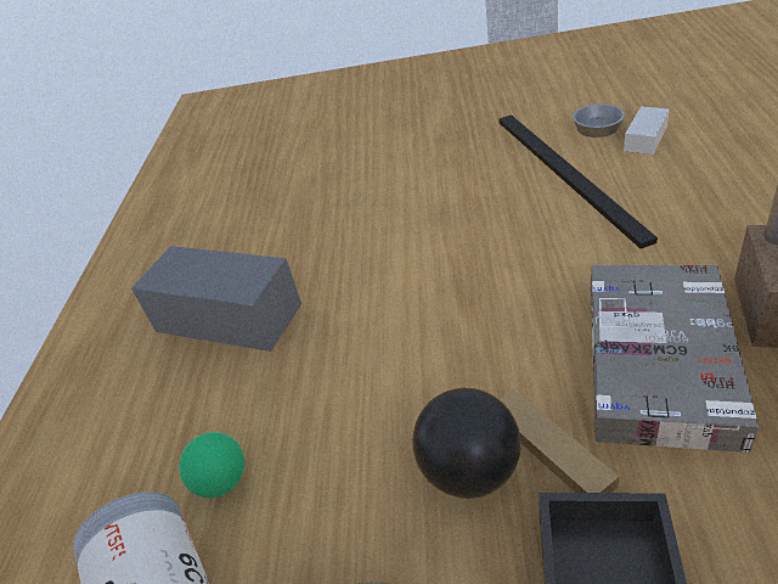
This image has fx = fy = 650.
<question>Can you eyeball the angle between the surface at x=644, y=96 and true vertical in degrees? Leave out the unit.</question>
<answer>90</answer>
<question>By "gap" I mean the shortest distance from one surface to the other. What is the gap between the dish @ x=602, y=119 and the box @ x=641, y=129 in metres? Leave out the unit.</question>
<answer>0.013</answer>
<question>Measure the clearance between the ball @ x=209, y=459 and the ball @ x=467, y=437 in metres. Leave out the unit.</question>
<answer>0.117</answer>
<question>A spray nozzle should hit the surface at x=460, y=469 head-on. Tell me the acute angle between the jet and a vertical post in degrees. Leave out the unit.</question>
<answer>63</answer>
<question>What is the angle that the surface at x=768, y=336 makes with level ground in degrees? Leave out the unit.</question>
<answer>90</answer>
